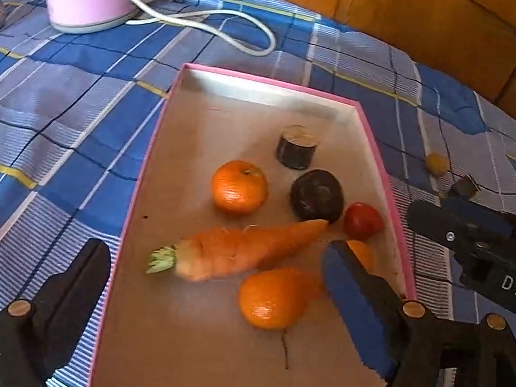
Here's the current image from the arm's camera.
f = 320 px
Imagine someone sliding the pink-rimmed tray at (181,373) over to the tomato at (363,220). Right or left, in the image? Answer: right
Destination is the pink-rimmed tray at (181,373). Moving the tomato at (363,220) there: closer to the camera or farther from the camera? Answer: closer
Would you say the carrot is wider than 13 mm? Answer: yes
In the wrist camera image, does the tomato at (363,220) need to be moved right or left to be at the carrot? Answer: left
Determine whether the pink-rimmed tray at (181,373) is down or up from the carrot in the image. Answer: down
